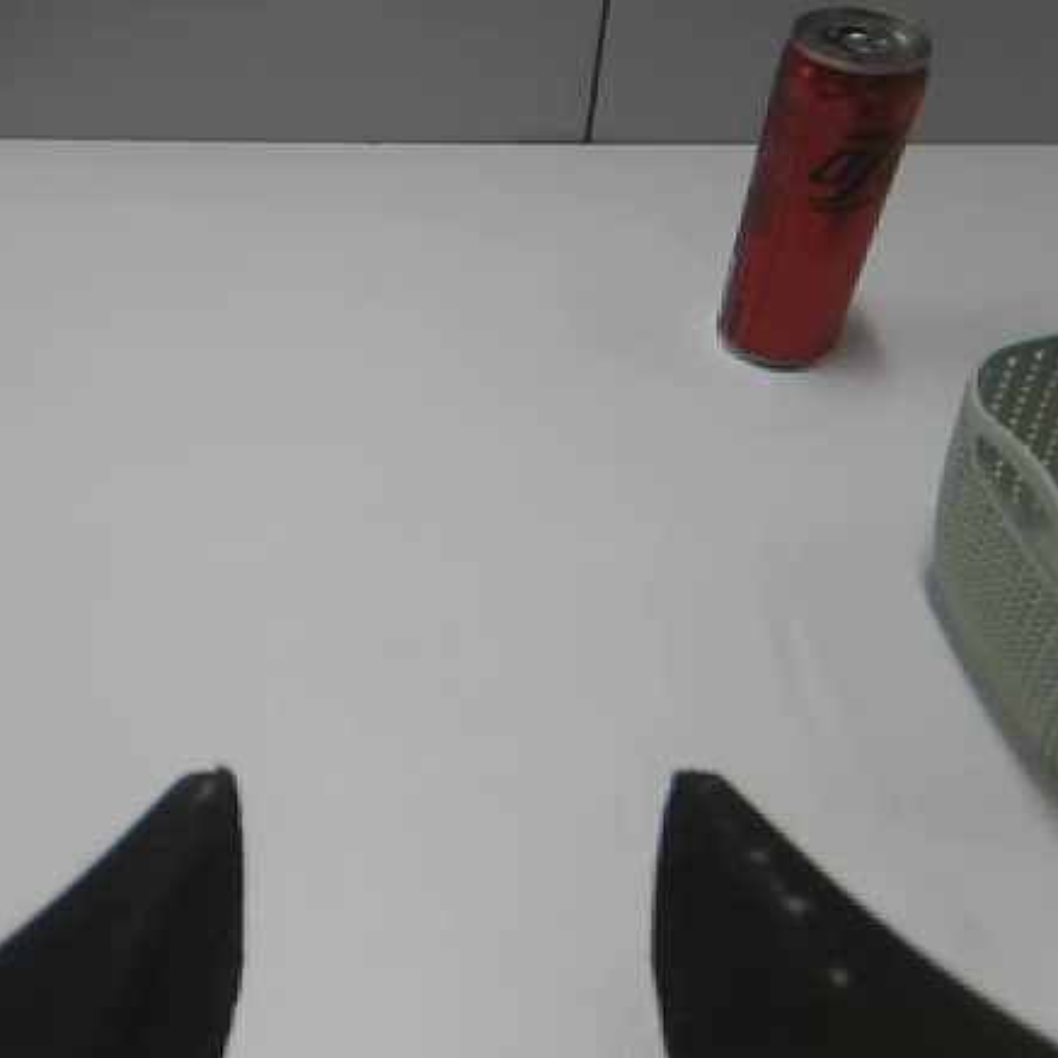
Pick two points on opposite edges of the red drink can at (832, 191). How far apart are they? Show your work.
Real span: about 5.7 cm
Edges: (752, 171), (884, 204)
Span in the image = sqrt((884 - 752)^2 + (204 - 171)^2) = 136 px
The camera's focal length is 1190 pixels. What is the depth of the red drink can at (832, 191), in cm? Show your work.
Depth = focal length * real span / span in the image = 1190 * 5.7 / 136 = 49.9 cm
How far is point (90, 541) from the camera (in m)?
0.505
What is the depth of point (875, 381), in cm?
55.0
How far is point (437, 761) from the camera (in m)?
0.424
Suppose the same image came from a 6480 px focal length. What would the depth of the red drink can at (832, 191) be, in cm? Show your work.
Depth = focal length * real span / span in the image = 6480 * 5.7 / 136 = 271.6 cm
